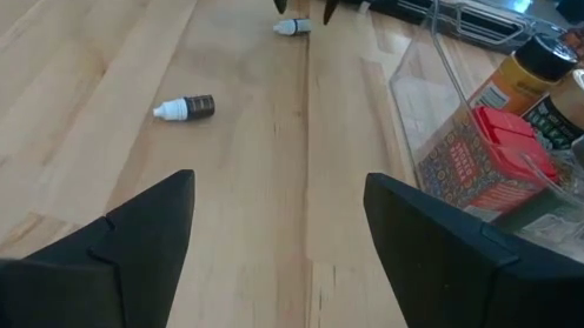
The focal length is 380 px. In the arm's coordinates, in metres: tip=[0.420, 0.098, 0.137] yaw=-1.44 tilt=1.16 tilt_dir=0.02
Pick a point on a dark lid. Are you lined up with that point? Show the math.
Dark lid: pixel (543, 57)
Spot straight below the gripper: below the picture
Offset right in the picture ≈ 0.263 m
Offset up in the picture ≈ 0.211 m
Picture right, in the arm's axes = (cos(yaw), sin(yaw)) = (cos(-1.44), sin(-1.44)) = (0.130, -0.991)
Picture up, in the arm's axes = (-sin(yaw), cos(yaw)) = (0.991, 0.130)
Move = offset right × picture right + offset up × picture up = 0.263 × (0.130, -0.991) + 0.211 × (0.991, 0.130) = (0.243, -0.233) m
New position = tip + move = (0.420, 0.098) + (0.243, -0.233) = (0.663, -0.135) m
Length of the move = √(0.243² + (-0.233)²) = 0.337 m
Lined up (within 0.02 m)? 0.337 ≥ 0.02, so no
